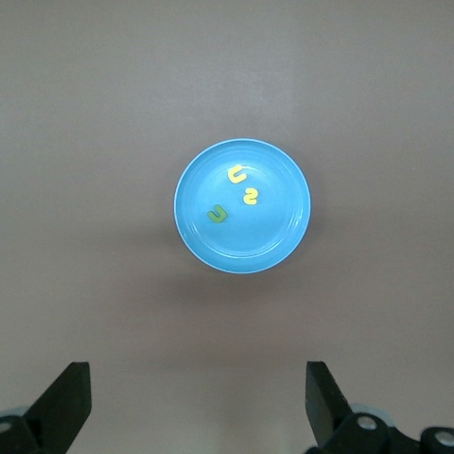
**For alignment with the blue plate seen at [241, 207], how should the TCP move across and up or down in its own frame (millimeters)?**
The in-plane displacement from the gripper axis to the blue plate seen at [241, 207] amounts to 38 mm to the right and 63 mm up.

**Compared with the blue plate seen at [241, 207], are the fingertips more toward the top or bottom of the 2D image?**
The fingertips are nearer the bottom of the 2D image than the blue plate seen at [241, 207].

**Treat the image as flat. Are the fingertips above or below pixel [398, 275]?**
The fingertips appear below pixel [398, 275] in the image.

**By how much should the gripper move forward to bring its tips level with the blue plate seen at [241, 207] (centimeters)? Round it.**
The blue plate seen at [241, 207] is 39 cm ahead.

